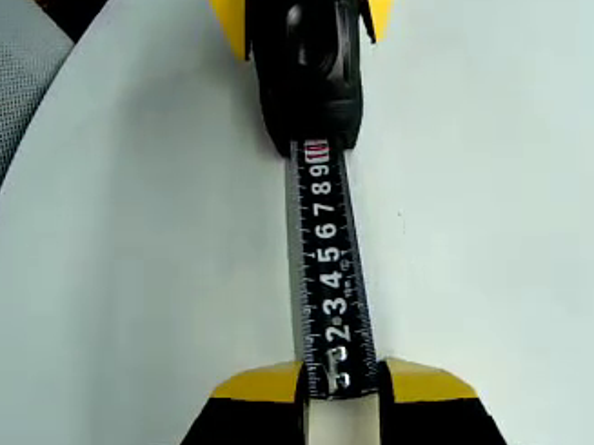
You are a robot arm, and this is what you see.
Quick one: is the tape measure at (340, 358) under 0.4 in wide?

No

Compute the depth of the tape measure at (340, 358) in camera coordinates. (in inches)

4.4

